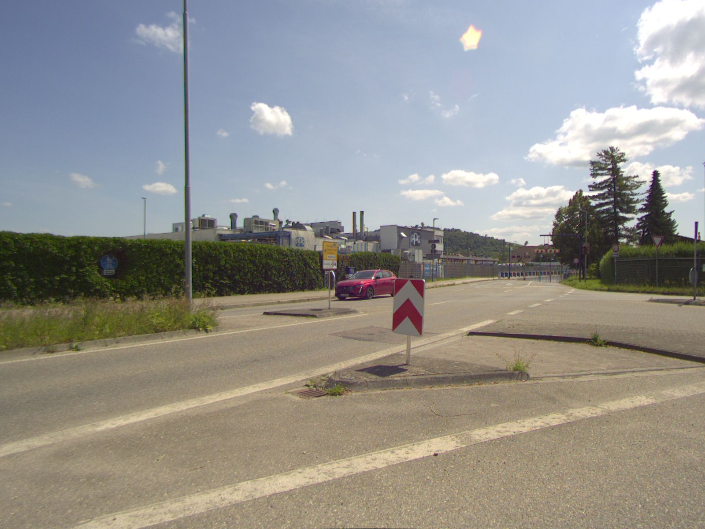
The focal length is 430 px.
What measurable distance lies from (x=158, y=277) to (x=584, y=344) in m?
16.5

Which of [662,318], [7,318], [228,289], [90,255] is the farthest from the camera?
[228,289]

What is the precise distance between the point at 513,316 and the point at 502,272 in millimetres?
65277

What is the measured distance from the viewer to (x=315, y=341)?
8.12 meters

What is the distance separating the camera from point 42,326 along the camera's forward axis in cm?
747

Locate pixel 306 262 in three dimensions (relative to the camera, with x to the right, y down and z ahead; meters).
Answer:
(-2.71, -0.11, 26.23)

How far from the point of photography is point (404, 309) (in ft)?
20.1

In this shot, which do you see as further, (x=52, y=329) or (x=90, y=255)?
(x=90, y=255)

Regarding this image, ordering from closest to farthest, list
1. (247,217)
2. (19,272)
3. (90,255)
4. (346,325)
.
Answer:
(346,325)
(19,272)
(90,255)
(247,217)

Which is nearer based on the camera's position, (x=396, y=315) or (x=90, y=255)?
(x=396, y=315)

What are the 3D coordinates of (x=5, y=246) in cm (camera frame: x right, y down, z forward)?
(-1120, -56, 1461)

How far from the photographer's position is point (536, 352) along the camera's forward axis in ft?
23.2

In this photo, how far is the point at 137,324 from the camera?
8838 mm

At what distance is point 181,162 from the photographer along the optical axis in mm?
10138

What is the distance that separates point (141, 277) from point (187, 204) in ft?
30.0

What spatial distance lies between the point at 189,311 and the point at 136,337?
1.52 metres

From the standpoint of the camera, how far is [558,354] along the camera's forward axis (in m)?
6.83

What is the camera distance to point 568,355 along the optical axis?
680 cm

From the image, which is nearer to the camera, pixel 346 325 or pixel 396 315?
pixel 396 315

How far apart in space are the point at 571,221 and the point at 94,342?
64899 millimetres

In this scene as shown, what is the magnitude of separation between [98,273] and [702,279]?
31.0 m

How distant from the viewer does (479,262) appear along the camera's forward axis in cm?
7131

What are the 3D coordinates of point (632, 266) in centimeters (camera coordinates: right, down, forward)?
(1972, 10, 2967)
